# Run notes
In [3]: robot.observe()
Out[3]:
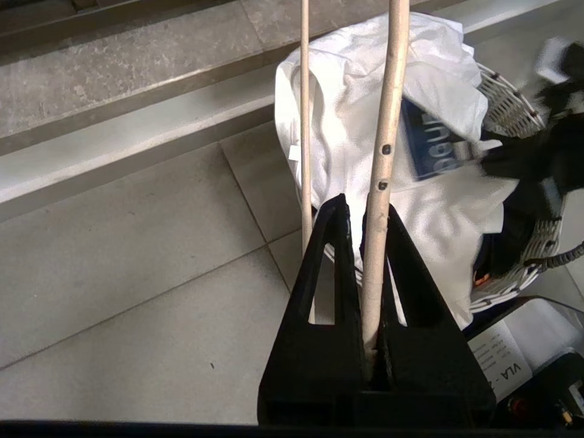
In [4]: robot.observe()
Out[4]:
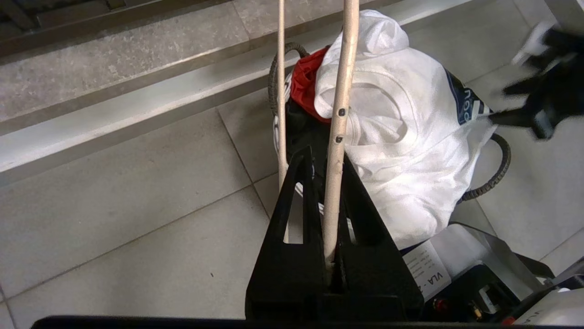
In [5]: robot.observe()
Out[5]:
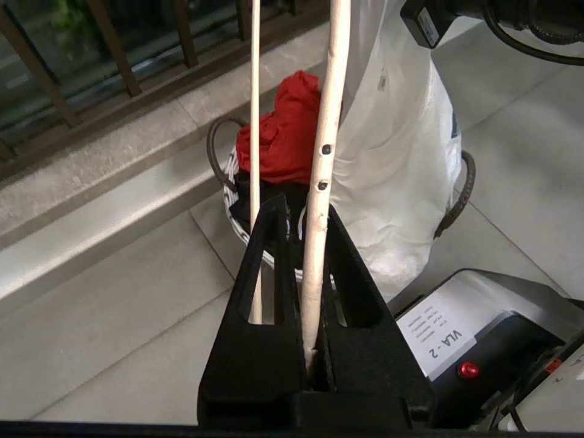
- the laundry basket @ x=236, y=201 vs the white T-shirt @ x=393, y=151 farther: laundry basket
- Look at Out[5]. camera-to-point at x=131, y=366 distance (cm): 86.3
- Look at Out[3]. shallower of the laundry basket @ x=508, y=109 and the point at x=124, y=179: laundry basket @ x=508, y=109
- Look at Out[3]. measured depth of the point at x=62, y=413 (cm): 72.6
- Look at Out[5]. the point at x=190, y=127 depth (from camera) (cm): 80.5
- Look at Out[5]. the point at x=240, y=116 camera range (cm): 84.3
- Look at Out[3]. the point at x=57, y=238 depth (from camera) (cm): 77.7
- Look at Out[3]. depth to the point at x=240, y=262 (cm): 81.6
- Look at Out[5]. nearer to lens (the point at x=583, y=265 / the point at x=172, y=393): point at x=172, y=393
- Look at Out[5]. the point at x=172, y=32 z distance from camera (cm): 74.0
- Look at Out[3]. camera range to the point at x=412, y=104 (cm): 44.2
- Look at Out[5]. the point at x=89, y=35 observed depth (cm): 64.4
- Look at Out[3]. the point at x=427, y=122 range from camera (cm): 45.4
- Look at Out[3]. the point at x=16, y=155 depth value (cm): 61.8
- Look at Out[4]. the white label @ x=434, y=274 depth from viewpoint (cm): 59.6
